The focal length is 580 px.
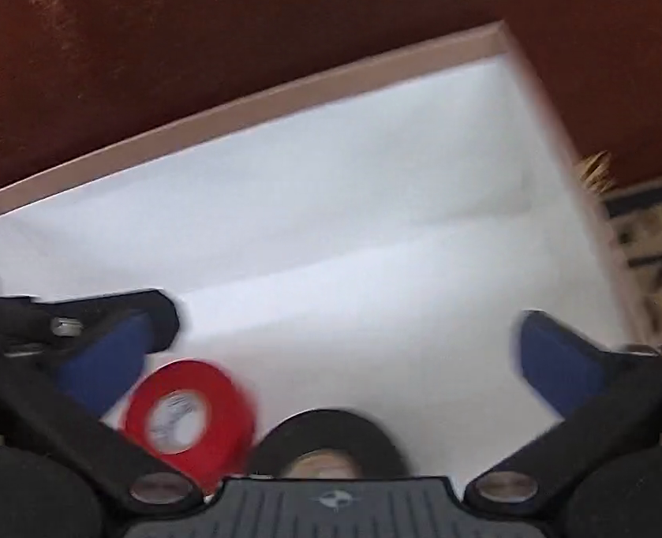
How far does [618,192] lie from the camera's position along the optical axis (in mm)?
295

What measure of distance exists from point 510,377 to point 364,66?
0.151 meters

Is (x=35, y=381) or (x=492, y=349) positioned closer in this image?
(x=35, y=381)

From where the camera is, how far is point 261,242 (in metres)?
0.308

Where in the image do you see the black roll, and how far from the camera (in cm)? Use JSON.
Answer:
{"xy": [327, 442], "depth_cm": 24.7}

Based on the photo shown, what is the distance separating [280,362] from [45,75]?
7.24 inches

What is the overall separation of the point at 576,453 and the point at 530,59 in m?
0.212

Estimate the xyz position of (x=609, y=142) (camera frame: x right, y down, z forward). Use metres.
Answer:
(0.141, -0.060, 0.269)

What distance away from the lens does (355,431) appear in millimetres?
247

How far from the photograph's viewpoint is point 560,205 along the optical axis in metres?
0.182

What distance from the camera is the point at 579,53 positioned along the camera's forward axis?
0.762ft

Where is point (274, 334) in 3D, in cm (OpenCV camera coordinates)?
(-3.0, 3.6, 31.4)

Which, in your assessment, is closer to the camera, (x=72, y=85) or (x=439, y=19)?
(x=439, y=19)

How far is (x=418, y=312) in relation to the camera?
0.292 metres

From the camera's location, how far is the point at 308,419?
0.845 ft

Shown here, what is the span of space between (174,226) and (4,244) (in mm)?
107

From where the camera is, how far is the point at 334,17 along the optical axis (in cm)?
22.4

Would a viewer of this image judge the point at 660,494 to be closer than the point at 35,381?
Yes
